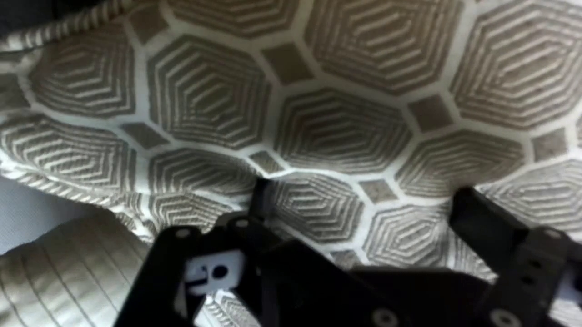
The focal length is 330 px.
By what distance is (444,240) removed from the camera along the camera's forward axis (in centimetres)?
15.4

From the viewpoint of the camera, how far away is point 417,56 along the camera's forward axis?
0.12m

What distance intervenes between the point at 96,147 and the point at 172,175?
0.04 meters

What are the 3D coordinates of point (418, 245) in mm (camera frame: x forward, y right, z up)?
(153, 58, -37)

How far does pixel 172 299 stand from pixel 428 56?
4.61 inches

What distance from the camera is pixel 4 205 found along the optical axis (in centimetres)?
33.3

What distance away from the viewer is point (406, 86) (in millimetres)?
129

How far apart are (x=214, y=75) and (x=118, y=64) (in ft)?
0.13

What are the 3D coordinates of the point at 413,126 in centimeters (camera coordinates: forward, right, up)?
(13.4, 4.8, 1.5)

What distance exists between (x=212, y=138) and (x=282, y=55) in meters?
0.05

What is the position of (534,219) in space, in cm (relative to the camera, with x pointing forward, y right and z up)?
(14.0, 10.1, -2.3)

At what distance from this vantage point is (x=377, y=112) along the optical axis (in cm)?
13.2

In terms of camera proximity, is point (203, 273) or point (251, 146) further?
point (251, 146)

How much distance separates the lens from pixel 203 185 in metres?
0.15

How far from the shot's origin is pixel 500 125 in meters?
0.13

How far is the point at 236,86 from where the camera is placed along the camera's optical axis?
13.2 cm

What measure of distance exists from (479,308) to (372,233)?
79 millimetres

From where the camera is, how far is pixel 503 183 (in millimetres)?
142

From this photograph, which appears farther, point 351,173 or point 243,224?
point 351,173
